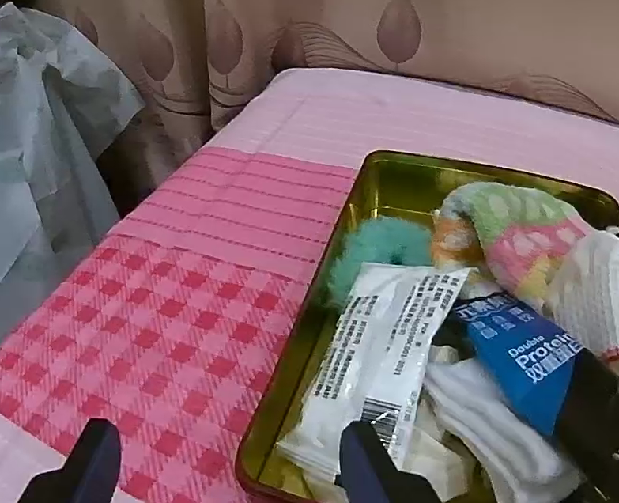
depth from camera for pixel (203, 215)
approximately 361 mm
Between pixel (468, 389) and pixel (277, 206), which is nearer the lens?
pixel (468, 389)
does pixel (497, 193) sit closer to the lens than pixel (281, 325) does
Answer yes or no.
yes
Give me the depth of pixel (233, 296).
approximately 296 mm
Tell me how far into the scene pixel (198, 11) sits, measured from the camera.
approximately 531 mm
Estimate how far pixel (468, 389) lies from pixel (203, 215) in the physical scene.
approximately 242 mm
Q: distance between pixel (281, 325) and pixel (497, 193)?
approximately 141 mm
